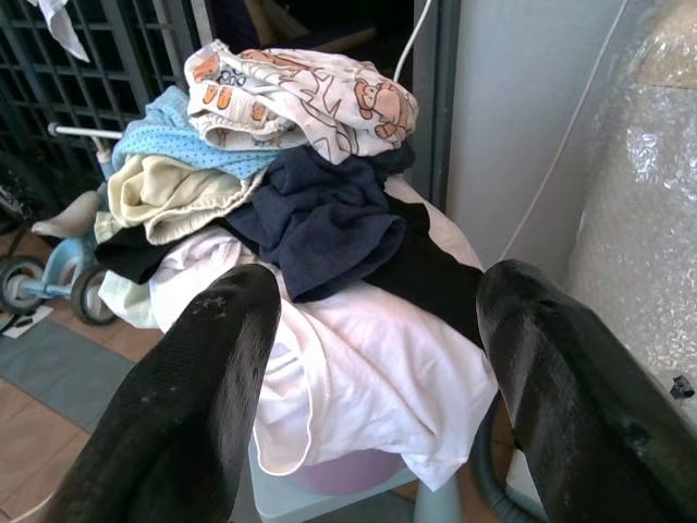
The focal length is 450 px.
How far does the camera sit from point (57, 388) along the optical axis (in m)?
1.087

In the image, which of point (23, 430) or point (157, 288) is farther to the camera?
point (23, 430)

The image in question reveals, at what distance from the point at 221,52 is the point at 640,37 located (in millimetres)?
356

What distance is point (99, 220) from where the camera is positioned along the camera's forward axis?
1.579ft

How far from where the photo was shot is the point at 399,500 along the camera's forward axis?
2.916ft

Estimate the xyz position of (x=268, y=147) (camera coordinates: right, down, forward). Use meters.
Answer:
(-0.071, -0.098, 0.382)

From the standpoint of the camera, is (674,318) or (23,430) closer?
(674,318)

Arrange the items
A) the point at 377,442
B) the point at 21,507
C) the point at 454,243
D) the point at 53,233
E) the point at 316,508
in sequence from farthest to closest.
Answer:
the point at 53,233
the point at 21,507
the point at 316,508
the point at 454,243
the point at 377,442

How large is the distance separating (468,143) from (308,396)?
869mm

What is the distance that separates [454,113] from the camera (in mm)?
1026

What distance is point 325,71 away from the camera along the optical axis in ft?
1.221

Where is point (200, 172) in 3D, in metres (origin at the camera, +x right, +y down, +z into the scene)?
(-0.137, -0.081, 0.405)

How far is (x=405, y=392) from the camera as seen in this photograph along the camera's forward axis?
354 mm

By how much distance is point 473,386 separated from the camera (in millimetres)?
379

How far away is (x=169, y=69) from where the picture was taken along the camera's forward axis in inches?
49.88

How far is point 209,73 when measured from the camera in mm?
378

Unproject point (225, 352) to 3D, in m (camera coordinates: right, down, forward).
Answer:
(-0.018, 0.013, 0.066)

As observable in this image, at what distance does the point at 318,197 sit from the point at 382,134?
0.075 meters

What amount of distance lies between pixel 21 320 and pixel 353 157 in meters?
1.316

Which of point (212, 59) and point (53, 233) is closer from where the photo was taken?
point (212, 59)

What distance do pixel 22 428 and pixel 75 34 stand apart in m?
1.066

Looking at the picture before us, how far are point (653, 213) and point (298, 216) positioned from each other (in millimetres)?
312

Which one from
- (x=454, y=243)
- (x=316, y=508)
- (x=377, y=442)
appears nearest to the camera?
(x=377, y=442)
